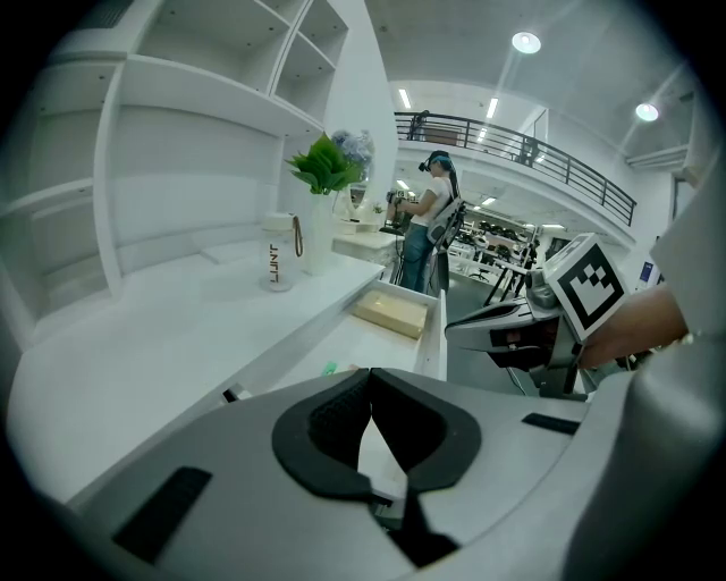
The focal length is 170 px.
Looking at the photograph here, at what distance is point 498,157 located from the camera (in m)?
2.847

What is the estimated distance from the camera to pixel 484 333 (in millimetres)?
160

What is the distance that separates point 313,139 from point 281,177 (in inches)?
9.57

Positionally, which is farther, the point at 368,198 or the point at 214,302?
the point at 368,198

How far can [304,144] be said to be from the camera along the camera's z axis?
59.8 cm

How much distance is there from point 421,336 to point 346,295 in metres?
0.265

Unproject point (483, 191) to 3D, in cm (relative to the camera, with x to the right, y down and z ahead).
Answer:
(294.6, -242.3, 343.7)

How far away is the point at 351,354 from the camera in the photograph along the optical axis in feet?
1.275

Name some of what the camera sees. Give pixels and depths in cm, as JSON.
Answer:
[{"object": "packet", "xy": [330, 367], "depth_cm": 33.9}]

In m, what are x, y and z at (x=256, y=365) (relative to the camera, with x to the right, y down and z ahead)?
(-0.138, 0.099, 0.186)

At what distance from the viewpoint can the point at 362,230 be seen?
5.062 ft

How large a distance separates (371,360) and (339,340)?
0.095 m

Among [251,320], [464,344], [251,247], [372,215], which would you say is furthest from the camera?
[372,215]

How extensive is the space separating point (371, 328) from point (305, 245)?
0.968 feet

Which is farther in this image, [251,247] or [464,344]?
[251,247]

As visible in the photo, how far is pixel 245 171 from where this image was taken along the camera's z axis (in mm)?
545

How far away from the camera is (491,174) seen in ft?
10.227

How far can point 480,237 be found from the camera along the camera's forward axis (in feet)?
11.254
